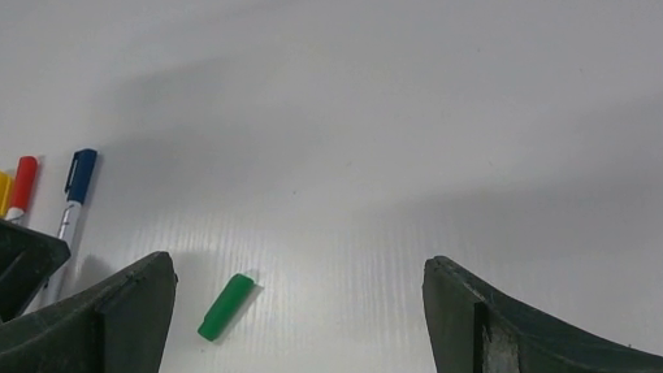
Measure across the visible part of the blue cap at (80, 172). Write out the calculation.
Actual size ≈ 3.8 cm
Edge pixels: (73, 200), (86, 150)
Size in pixels = √((86 - 73)² + (200 - 150)²) = 52 px
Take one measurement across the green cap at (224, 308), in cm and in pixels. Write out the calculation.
Actual size ≈ 4.0 cm
Edge pixels: (205, 337), (246, 277)
Size in pixels = √((246 - 205)² + (337 - 277)²) = 73 px
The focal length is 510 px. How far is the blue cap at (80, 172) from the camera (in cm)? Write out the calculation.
Depth = focal length · actual size / size in pixels = 510 · 3.8 / 52 = 37.3 cm
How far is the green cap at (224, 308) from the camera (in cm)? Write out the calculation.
Depth = focal length · actual size / size in pixels = 510 · 4.0 / 73 = 27.9 cm
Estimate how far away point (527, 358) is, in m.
0.076
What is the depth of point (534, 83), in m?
0.305
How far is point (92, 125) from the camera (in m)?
0.387
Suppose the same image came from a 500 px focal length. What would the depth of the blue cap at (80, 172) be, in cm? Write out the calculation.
Depth = focal length · actual size / size in pixels = 500 · 3.8 / 52 = 36.5 cm
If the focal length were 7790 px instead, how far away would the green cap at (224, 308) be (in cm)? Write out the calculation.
Depth = focal length · actual size / size in pixels = 7790 · 4.0 / 73 = 426.8 cm
